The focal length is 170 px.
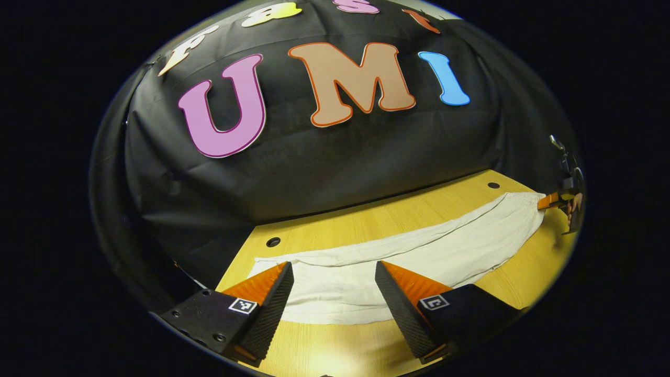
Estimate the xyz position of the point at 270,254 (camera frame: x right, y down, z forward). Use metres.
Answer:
(-0.200, 0.221, 0.456)

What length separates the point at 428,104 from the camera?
413mm

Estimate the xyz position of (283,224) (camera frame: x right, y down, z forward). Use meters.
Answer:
(-0.210, 0.154, 0.645)

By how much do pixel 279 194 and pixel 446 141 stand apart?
619mm

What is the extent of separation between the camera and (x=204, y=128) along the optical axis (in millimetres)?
343

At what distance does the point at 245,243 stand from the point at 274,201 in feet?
0.79

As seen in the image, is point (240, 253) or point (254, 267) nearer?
point (254, 267)

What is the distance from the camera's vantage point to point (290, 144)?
431 millimetres

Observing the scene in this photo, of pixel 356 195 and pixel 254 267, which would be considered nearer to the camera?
pixel 254 267

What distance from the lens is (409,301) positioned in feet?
0.24

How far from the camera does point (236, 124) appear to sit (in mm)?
363

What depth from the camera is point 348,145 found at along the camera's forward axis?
46.2cm

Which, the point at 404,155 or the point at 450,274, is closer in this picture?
the point at 450,274

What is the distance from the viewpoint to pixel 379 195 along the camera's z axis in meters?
0.57

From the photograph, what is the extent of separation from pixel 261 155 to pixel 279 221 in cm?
32.6

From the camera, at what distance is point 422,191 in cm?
61.2

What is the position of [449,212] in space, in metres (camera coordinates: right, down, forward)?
(0.352, 0.074, 0.424)

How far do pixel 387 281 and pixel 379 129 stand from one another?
1.479ft

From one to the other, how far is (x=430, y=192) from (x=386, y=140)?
31.3 cm

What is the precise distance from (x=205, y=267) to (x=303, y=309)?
639 millimetres

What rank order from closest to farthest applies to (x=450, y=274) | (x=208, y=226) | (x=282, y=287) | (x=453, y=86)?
(x=282, y=287) < (x=450, y=274) < (x=453, y=86) < (x=208, y=226)

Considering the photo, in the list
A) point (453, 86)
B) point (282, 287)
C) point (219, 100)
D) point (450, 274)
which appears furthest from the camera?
point (453, 86)

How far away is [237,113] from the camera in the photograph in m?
0.35
